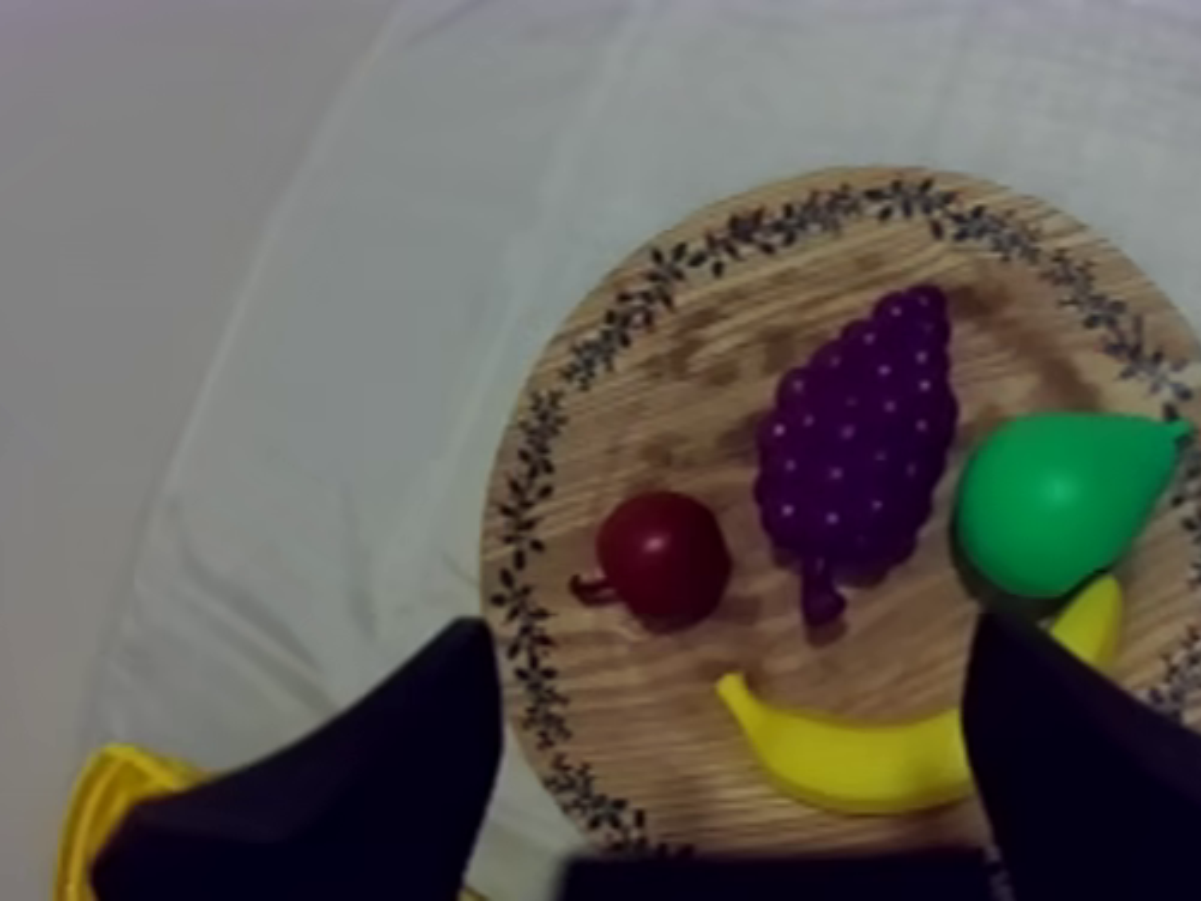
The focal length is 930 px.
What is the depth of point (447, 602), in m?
0.429
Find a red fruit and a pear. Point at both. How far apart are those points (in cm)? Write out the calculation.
Red fruit: pixel (662, 545), depth ≈ 35.1 cm
Pear: pixel (1070, 470), depth ≈ 29.4 cm
Difference across the image ≈ 14.1 cm
Depth difference = 35.1 - 29.4 = 5.7 cm
Total distance = √(difference across the image² + depth difference²) = √(14.1² + 5.7²) = 15.2 cm
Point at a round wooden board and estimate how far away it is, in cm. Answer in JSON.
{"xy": [746, 286], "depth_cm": 40.6}
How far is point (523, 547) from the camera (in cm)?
41.1
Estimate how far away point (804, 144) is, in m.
0.424
